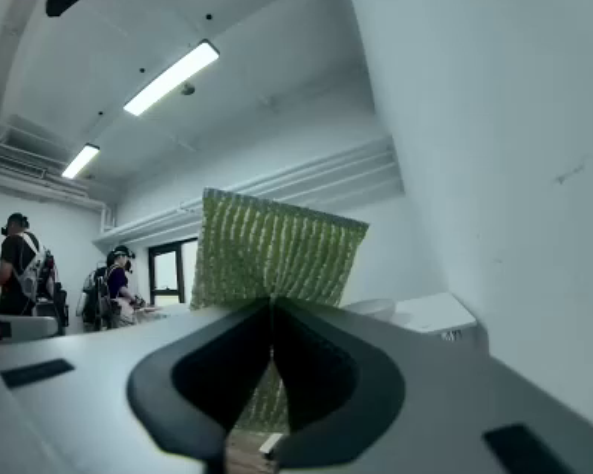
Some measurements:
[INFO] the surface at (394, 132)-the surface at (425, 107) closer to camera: the surface at (425, 107)
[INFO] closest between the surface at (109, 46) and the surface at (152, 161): the surface at (109, 46)
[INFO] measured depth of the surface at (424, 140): 3.1 ft
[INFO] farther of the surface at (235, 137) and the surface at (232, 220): the surface at (235, 137)
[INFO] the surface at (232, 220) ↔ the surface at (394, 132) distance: 6.2 ft
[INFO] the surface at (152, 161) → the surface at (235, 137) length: 6.3 ft
